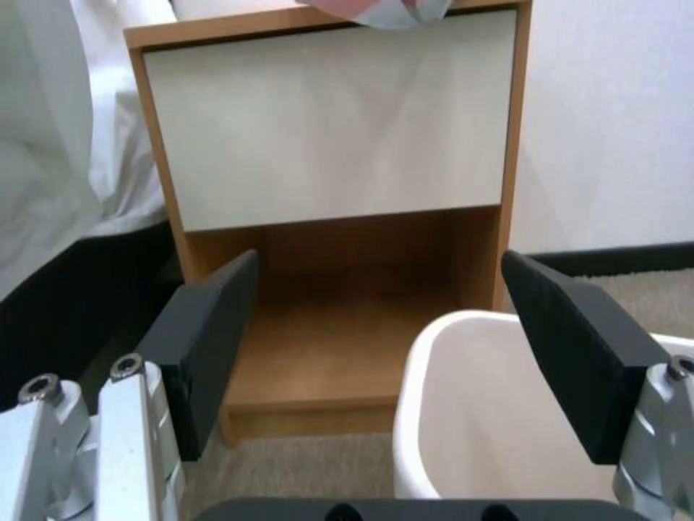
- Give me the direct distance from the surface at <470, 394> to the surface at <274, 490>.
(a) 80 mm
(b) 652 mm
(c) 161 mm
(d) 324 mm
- (d)
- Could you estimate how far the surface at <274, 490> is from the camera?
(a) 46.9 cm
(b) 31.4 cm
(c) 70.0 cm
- (a)
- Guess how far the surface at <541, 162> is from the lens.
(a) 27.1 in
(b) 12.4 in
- (a)
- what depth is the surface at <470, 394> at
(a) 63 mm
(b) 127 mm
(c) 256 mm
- (c)
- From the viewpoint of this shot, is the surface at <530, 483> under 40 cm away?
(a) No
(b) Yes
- (b)
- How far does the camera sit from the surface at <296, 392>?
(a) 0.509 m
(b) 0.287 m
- (a)
